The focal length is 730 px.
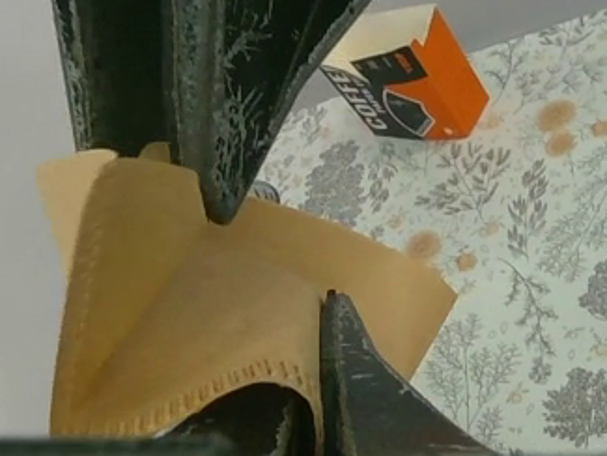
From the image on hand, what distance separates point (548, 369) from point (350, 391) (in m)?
0.490

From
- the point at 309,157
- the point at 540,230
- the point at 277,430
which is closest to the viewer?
the point at 277,430

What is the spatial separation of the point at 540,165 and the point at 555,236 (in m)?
0.088

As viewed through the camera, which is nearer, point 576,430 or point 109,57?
point 109,57

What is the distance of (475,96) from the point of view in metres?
0.747

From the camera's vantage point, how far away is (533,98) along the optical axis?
72.9 cm

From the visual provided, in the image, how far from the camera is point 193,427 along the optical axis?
0.083 m

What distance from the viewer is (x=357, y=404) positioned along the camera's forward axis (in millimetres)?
90

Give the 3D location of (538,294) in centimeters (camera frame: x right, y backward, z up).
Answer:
(19.1, -58.8, -5.4)

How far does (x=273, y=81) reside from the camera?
0.119 m

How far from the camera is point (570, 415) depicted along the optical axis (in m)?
0.511

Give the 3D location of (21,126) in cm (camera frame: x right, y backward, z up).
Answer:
(-30.0, -78.9, 10.9)

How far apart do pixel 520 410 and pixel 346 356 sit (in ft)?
1.540

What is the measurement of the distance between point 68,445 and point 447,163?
731 millimetres

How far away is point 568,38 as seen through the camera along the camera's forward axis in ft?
2.475

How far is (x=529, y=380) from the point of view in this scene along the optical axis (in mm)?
547

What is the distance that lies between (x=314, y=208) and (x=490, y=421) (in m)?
0.353

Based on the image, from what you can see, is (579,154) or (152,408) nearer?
(152,408)

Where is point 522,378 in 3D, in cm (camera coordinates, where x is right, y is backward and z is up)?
(16.6, -55.1, -11.4)

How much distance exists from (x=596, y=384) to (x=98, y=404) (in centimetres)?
48.1

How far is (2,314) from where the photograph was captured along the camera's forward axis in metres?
0.728

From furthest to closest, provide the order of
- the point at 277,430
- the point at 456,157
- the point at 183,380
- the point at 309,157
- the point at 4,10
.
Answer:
the point at 309,157, the point at 4,10, the point at 456,157, the point at 183,380, the point at 277,430

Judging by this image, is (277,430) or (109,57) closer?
(277,430)
